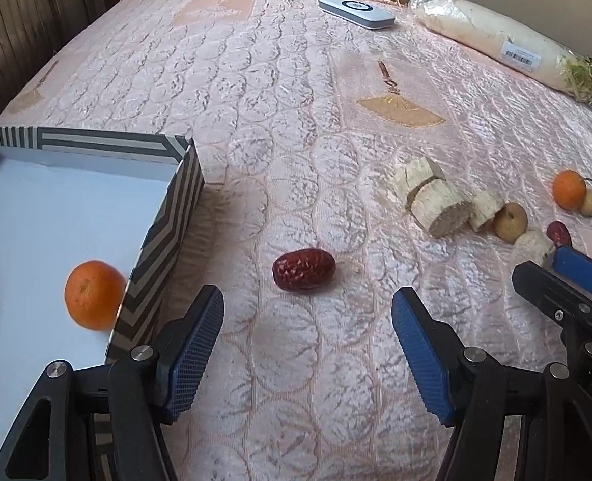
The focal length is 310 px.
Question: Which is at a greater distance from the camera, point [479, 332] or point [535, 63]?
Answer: Point [535, 63]

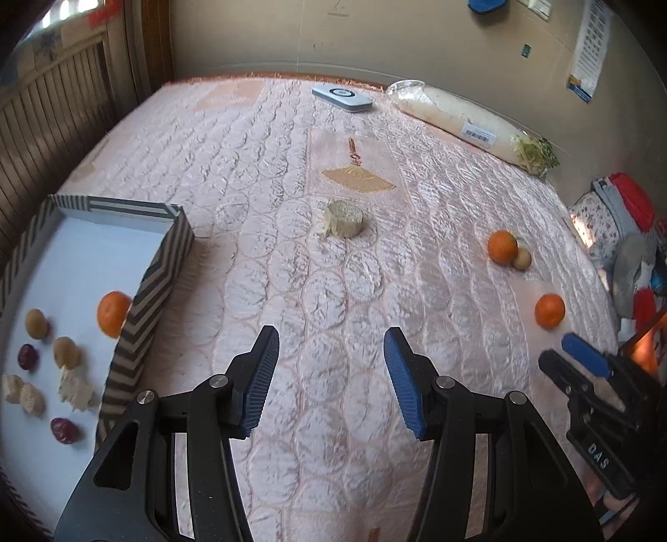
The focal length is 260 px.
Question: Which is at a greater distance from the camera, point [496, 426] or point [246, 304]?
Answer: Point [246, 304]

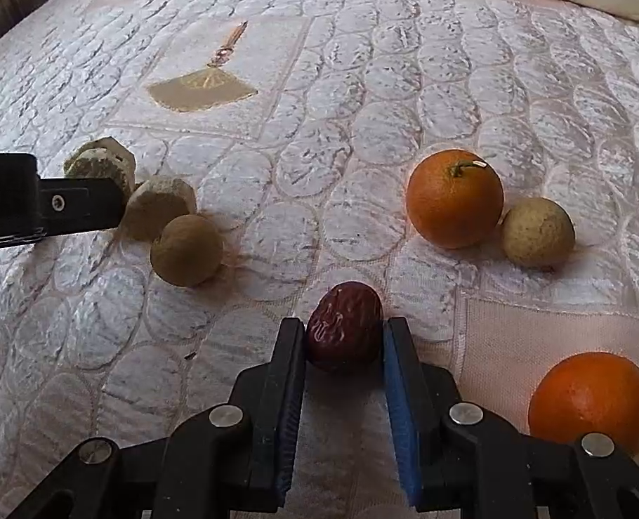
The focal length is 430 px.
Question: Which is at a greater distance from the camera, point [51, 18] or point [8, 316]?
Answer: Point [51, 18]

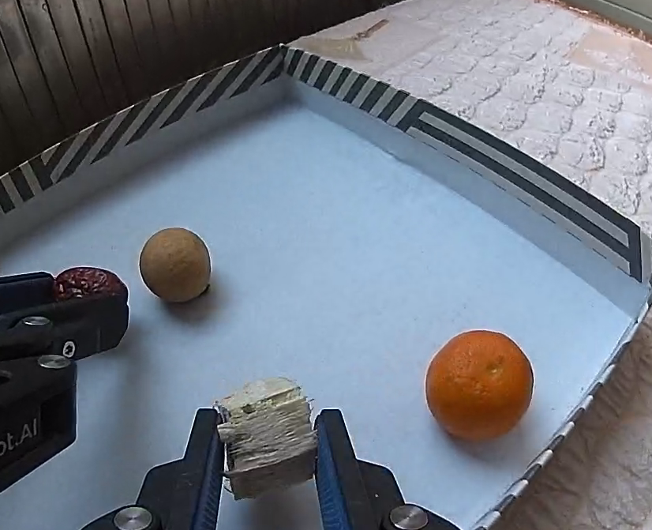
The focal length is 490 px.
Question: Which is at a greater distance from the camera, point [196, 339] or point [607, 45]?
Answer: Point [607, 45]

